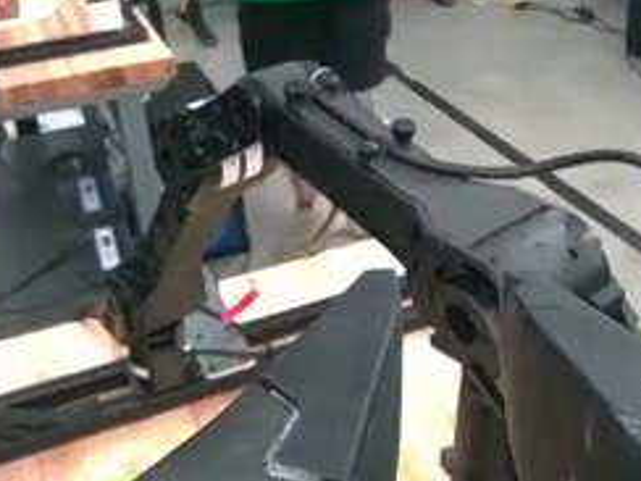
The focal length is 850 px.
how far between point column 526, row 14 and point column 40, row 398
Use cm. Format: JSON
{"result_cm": 412.7}
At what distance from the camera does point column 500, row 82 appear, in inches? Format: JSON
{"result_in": 144.7}
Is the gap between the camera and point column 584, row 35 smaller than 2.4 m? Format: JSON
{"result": false}
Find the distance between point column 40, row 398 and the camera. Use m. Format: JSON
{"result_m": 0.838}
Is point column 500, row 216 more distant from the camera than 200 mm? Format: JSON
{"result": true}
